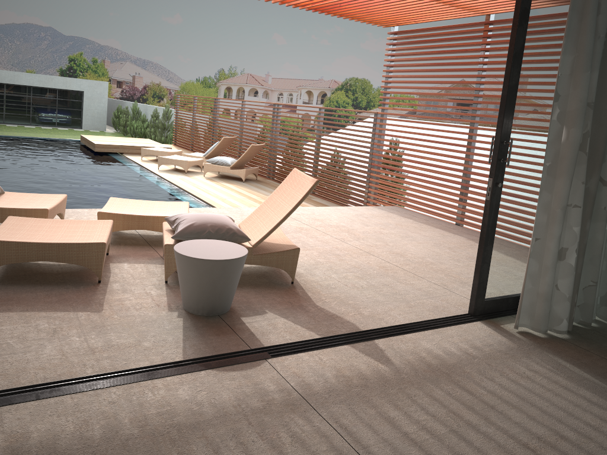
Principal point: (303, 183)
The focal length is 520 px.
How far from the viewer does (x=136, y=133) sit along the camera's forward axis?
24848 millimetres

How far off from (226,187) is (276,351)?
24.7 ft

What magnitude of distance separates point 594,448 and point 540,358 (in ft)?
2.89

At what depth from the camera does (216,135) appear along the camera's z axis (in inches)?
579

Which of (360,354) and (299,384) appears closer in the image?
(299,384)

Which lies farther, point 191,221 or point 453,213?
point 453,213

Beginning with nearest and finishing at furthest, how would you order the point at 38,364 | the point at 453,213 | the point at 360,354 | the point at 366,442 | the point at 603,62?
the point at 366,442
the point at 38,364
the point at 360,354
the point at 603,62
the point at 453,213

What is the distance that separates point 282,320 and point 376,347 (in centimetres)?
64

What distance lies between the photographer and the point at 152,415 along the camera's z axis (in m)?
2.19

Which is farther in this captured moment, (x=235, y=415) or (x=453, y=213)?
(x=453, y=213)

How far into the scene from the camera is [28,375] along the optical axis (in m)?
2.42

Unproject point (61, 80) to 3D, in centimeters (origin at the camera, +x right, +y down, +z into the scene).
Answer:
(-1312, -560, 2838)

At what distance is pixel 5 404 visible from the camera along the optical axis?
2.15 metres

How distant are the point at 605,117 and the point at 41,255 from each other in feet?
12.7

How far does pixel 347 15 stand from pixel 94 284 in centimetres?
558

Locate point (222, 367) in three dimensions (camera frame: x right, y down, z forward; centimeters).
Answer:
(-41, 93, 264)

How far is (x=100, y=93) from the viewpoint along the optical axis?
96.8ft

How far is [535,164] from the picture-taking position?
3.81 m

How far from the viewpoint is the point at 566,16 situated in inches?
146

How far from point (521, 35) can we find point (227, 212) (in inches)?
160

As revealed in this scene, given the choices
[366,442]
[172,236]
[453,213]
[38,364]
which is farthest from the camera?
[453,213]

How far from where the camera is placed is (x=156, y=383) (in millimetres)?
2435

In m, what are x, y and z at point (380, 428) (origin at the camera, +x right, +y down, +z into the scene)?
(0.33, 1.06, 2.26)
